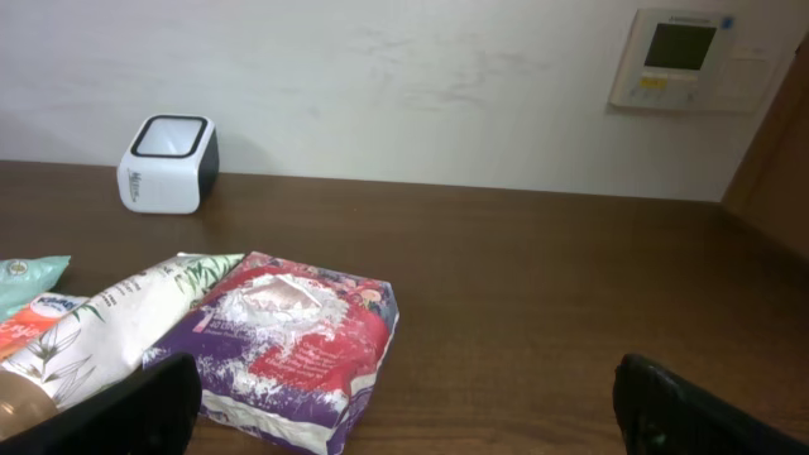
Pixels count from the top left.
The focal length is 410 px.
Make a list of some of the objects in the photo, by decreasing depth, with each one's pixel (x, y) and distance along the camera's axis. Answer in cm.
- white wall thermostat: [674, 60], 54.5 cm
- white and black device: [171, 163], 47.2 cm
- orange and white package: [46, 310], 30.3 cm
- white leaf-print package: [106, 338], 27.4 cm
- purple and red bag: [286, 353], 24.4 cm

